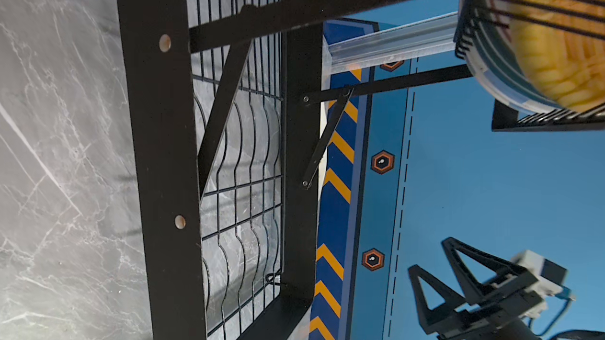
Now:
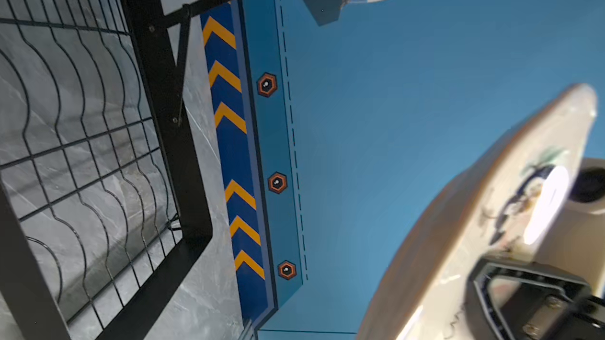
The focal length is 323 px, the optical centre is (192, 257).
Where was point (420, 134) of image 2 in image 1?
[556, 250]
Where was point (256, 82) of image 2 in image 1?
[371, 157]
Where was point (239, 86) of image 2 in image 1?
[352, 157]
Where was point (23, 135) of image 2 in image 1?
hidden
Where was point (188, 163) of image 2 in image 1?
[306, 225]
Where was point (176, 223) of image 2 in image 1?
[277, 278]
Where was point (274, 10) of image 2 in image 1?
[406, 95]
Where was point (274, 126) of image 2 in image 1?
[382, 203]
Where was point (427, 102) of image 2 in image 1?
[571, 218]
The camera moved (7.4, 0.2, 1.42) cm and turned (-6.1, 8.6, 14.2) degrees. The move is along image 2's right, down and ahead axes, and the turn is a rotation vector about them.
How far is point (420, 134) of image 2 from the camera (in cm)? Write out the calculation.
Match in image 1: (556, 250)
Lens distortion: small, but non-square pixels can throw off triangulation
Depth by eye ≈ 60.9 cm
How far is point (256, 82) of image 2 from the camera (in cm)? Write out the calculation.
Match in image 1: (371, 157)
Lens distortion: small, but non-square pixels can throw off triangulation
Depth by eye ≈ 70.1 cm
